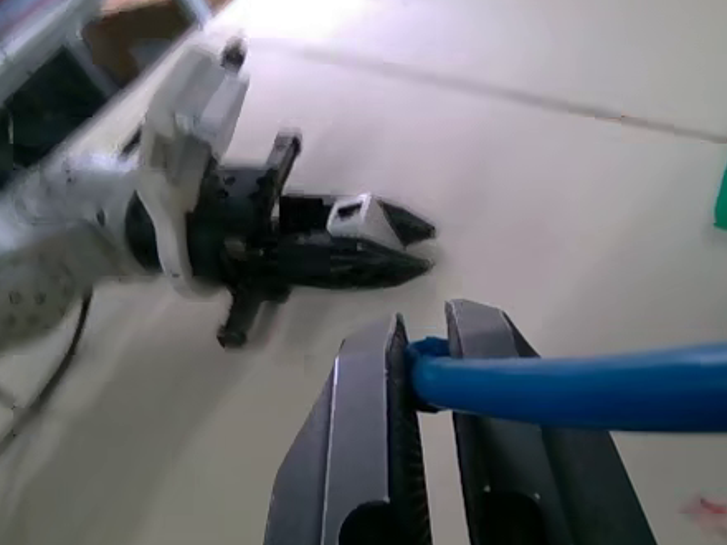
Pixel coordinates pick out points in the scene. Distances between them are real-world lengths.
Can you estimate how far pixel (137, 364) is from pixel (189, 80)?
Roughly 16.4 cm in a straight line.
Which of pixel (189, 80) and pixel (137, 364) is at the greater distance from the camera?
Pixel (137, 364), I'd say.
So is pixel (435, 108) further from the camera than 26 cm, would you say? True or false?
true
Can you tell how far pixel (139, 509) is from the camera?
29.2 cm, roughly.
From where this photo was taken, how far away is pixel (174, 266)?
Approximately 30.3 cm.
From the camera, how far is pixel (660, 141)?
About 27.6 cm from the camera.
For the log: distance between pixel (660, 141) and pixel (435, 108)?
Roughly 13.7 cm.
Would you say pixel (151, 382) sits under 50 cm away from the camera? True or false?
true
